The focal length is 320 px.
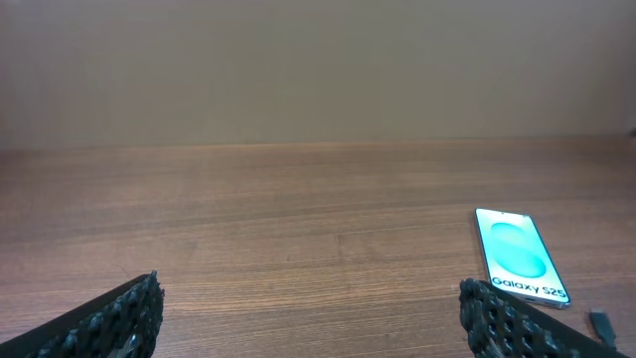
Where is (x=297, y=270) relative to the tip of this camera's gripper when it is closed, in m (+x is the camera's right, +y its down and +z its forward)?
(-0.021, 0.061, 0.243)

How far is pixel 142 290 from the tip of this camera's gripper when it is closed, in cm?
4.7

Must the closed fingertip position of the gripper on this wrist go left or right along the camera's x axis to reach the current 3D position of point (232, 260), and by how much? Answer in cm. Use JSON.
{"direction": "left", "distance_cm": 9.3}

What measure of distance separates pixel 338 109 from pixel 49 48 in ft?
1.57

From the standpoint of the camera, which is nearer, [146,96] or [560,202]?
[560,202]

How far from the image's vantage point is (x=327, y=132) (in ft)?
2.05

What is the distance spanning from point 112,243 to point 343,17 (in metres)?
0.47

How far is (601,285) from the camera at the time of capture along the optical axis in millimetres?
328

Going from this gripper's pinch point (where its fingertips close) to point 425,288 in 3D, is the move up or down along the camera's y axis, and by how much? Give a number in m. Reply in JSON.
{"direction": "down", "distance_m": 0.075}

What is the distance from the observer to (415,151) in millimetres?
606

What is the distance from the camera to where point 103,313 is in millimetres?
70

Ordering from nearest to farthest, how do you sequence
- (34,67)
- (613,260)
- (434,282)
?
(434,282) → (613,260) → (34,67)

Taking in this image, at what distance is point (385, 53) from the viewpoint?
0.56 metres

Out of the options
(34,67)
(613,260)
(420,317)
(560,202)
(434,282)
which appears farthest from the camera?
(34,67)

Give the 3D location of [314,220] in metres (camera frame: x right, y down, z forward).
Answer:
(-0.005, 0.051, 0.415)

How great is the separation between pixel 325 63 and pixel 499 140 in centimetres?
39.7

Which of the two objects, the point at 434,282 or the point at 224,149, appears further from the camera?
the point at 224,149

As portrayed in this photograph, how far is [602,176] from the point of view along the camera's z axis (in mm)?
537

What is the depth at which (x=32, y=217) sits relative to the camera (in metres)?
0.41

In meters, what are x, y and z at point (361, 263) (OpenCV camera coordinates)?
(0.046, 0.090, 0.350)

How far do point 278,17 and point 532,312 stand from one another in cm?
54.3

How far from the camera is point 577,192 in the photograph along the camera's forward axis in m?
0.49

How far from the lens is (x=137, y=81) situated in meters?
0.54

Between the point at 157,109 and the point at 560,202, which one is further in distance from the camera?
the point at 157,109

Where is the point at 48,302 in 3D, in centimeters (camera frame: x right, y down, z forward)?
(-25.0, 11.3, 29.5)

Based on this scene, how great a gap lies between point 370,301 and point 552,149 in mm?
551

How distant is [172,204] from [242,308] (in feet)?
0.69
